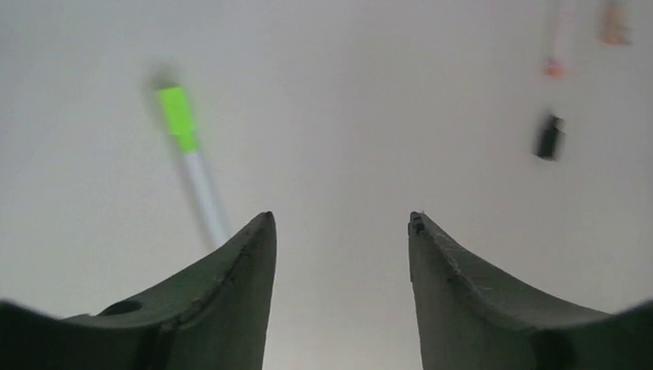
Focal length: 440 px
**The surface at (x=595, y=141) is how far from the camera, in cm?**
Close to 35.6 centimeters.

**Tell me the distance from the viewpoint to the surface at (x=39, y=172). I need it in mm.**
I'd say 224 millimeters.

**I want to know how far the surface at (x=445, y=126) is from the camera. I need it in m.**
0.303 meters or so.

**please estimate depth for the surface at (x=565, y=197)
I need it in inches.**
Somewhere near 13.7 inches.

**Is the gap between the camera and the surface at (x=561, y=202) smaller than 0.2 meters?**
Nope

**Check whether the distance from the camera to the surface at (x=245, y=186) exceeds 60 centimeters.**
Nope

